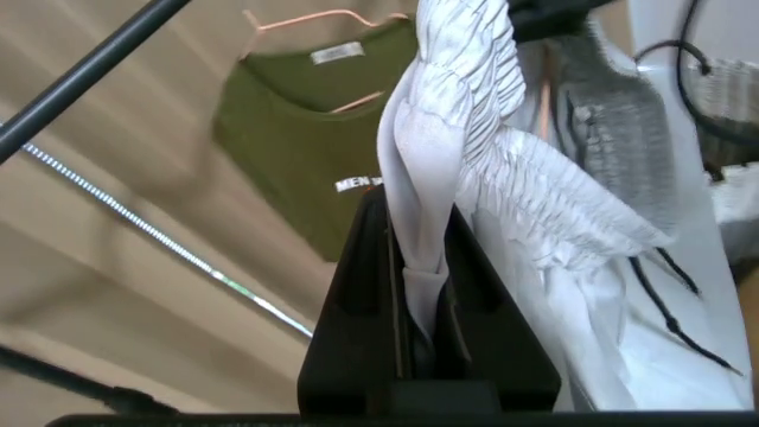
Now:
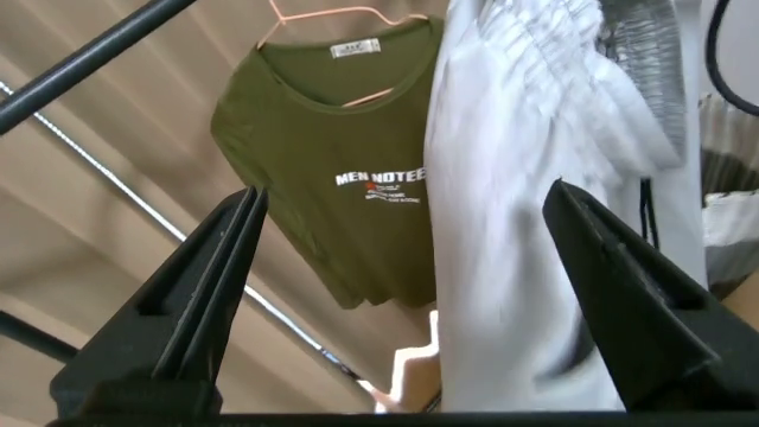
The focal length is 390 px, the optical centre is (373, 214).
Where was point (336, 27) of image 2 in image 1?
[325, 27]
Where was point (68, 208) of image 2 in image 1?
[70, 236]
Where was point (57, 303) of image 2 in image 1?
[69, 330]
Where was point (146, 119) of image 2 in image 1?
[138, 140]
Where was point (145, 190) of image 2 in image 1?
[145, 212]
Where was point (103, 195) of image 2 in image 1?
[104, 221]
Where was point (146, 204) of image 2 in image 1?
[149, 226]
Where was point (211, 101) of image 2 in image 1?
[203, 116]
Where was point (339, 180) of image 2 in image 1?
[340, 187]
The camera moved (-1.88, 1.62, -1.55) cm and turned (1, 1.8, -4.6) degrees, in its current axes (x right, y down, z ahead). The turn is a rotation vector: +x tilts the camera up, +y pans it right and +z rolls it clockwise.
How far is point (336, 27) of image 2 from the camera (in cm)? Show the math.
Same point in image 1: (325, 27)
Lens distortion: small
Without the rotation = (325, 27) rotated by (-1, -1.8, 4.6) degrees = (328, 31)
Disparity in x = 328 - 336 = -8 px, too small to triangulate
Estimated depth ~ 76.2 cm
